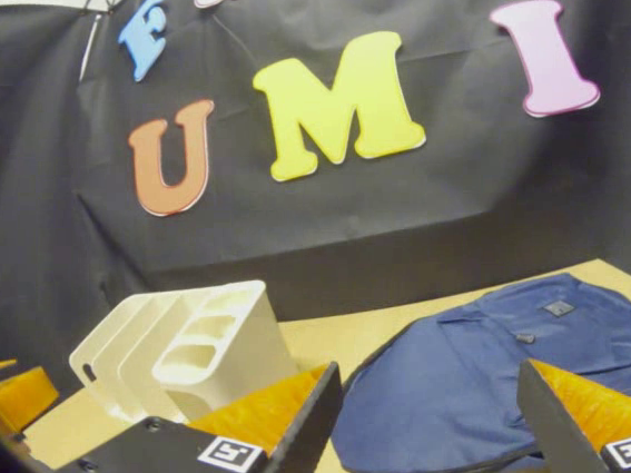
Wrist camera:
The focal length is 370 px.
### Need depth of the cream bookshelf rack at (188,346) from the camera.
It's about 38.5cm away.

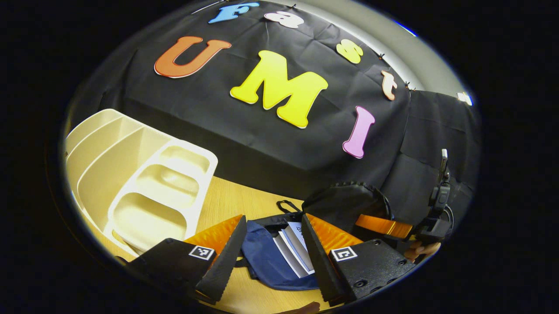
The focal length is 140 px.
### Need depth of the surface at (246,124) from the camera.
It's about 49.4cm away.

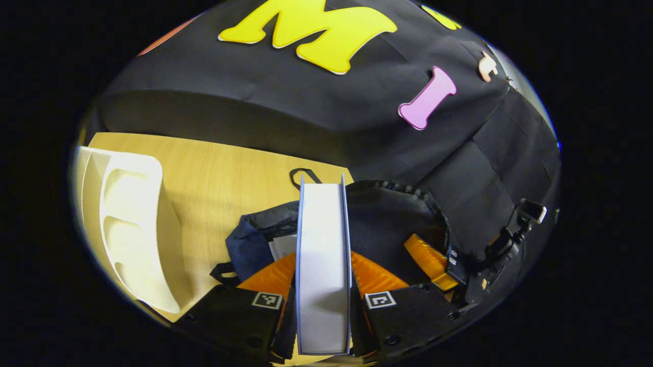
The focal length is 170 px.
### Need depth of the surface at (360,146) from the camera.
It's about 59.1cm away.

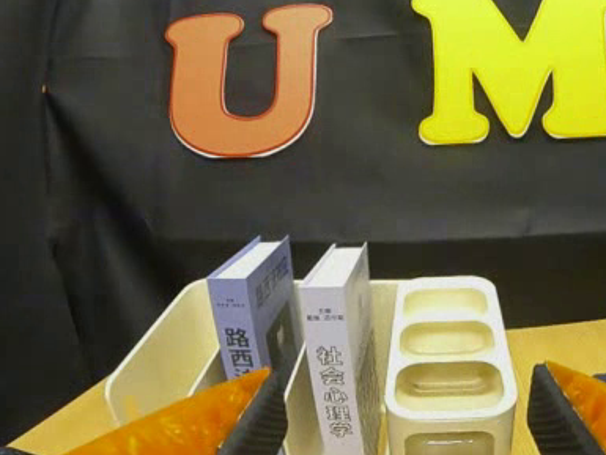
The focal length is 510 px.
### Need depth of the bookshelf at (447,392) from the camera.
It's about 35.8cm away.

